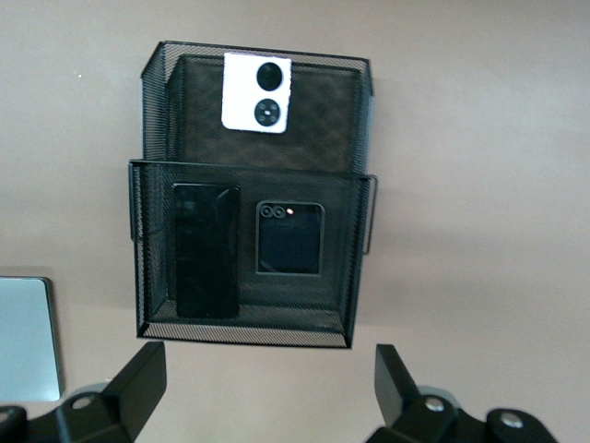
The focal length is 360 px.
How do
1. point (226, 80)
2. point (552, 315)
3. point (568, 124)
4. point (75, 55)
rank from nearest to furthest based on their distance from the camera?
point (226, 80), point (75, 55), point (568, 124), point (552, 315)

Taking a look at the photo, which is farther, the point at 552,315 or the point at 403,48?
the point at 552,315

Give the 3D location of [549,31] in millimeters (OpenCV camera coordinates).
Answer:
(343, -259, 480)

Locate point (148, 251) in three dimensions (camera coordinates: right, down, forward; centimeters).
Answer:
(-17.1, 3.3, 41.1)

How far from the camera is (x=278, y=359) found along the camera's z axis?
22.77 inches

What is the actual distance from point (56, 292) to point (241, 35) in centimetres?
47.0

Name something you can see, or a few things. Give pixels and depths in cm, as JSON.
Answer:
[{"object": "slab", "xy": [207, 248], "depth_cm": 39.2}, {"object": "squarish black phone", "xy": [289, 239], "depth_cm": 39.0}, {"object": "lilac-white phone", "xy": [257, 92], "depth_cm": 41.2}]

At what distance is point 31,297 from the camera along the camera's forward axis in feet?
1.769

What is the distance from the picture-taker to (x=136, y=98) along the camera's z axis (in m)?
0.489

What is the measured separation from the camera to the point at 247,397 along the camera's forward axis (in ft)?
1.943

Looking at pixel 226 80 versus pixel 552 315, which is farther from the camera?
pixel 552 315

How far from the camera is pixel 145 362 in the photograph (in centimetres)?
13.0

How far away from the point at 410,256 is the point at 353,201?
190 millimetres

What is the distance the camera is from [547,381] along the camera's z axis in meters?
0.595

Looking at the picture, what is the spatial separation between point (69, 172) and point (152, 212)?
0.197 m

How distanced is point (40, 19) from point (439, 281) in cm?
67.0

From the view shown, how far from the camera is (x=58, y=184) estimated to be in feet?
1.677

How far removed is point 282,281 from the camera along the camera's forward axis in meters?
0.538
